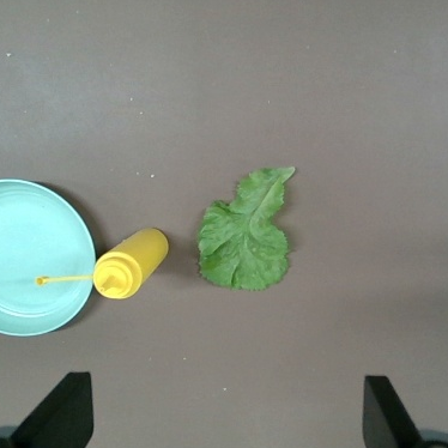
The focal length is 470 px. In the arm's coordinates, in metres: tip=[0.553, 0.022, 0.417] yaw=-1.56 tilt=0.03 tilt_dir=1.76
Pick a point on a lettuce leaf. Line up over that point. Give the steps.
Lettuce leaf: at (249, 234)
Going straight down, the gripper lands at: (260, 226)
Offset right in the image: about -0.014 m
Offset up in the image: about -0.010 m
Image right, in the arm's axes = (cos(yaw), sin(yaw)) = (cos(-1.56), sin(-1.56)) = (0.011, -1.000)
Image up, in the arm's axes = (-sin(yaw), cos(yaw)) = (1.000, 0.011)
Move = offset right * image right + offset up * image up = -0.014 * (0.011, -1.000) + (-0.010) * (1.000, 0.011) = (-0.010, 0.014) m
New position = tip + move = (0.553, 0.022) + (-0.010, 0.014) = (0.543, 0.036) m
Length of the move = sqrt((-0.010)^2 + 0.014^2) = 0.017 m
Already lined up (within 0.02 m)? 0.017 < 0.02, so yes
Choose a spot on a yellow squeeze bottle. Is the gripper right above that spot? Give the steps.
Yellow squeeze bottle: at (129, 265)
Going straight down, the gripper lands at: (260, 226)
Offset right in the image: about -0.122 m
Offset up in the image: about -0.018 m
Image right, in the arm's axes = (cos(yaw), sin(yaw)) = (cos(-1.56), sin(-1.56)) = (0.011, -1.000)
Image up, in the arm's axes = (-sin(yaw), cos(yaw)) = (1.000, 0.011)
Move = offset right * image right + offset up * image up = -0.122 * (0.011, -1.000) + (-0.018) * (1.000, 0.011) = (-0.019, 0.122) m
New position = tip + move = (0.553, 0.022) + (-0.019, 0.122) = (0.534, 0.144) m
Length of the move = sqrt((-0.019)^2 + 0.122^2) = 0.123 m
Lined up (within 0.02 m)? 0.123 >= 0.02, so no
